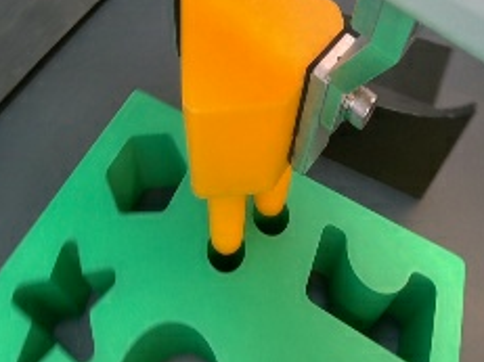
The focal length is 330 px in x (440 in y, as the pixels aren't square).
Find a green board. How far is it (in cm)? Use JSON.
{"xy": [296, 329], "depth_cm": 16.6}
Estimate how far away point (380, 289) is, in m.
0.174
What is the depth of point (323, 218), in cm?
19.5
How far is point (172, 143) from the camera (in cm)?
23.2
